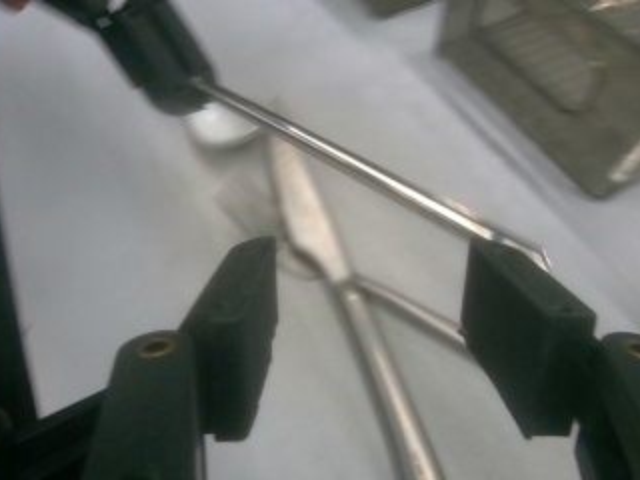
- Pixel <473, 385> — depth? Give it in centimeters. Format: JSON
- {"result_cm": 17.9}
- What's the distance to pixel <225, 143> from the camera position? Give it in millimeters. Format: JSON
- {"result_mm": 252}
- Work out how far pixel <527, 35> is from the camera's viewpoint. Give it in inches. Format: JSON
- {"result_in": 8.5}
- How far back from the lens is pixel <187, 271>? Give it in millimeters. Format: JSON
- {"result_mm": 210}
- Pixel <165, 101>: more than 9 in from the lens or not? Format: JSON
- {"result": false}
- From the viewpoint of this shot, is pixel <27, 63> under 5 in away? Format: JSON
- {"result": false}
